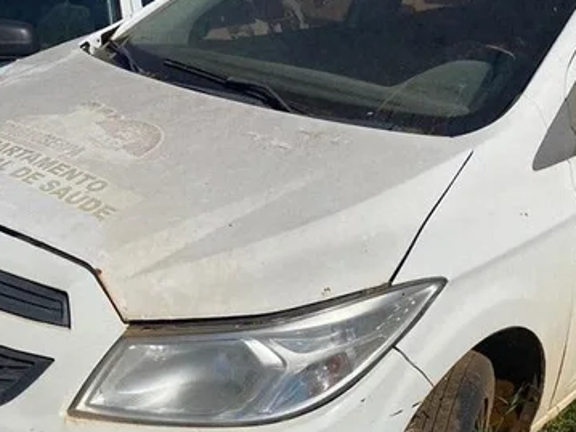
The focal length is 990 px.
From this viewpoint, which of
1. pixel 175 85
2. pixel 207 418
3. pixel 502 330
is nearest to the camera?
pixel 207 418

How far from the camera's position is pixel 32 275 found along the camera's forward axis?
7.02 ft

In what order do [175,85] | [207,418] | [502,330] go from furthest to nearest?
1. [175,85]
2. [502,330]
3. [207,418]

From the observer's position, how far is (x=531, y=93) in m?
2.64

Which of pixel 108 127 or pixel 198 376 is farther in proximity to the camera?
pixel 108 127

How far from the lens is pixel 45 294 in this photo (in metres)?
2.12

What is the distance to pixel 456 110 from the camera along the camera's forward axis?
2.69m

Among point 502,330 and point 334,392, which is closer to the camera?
point 334,392

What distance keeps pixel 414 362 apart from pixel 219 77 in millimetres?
1194

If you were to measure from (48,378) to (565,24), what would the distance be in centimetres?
176

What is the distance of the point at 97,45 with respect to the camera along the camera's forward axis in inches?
135

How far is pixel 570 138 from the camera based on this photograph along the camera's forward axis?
2.67 meters

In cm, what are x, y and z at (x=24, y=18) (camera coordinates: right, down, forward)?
(-111, -83, 426)

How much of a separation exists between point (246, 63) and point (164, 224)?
3.23ft

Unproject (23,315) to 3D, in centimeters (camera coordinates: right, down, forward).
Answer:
(-56, 21, 212)

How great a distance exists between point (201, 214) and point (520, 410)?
1227 millimetres

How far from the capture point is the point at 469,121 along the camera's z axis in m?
2.61

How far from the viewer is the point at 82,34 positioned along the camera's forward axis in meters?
4.46

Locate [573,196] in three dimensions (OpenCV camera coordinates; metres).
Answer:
(0.77, -0.05, 2.65)

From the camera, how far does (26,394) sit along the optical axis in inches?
82.5

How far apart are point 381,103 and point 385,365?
0.90m

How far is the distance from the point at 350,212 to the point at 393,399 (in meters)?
0.43

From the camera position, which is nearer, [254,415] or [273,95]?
[254,415]
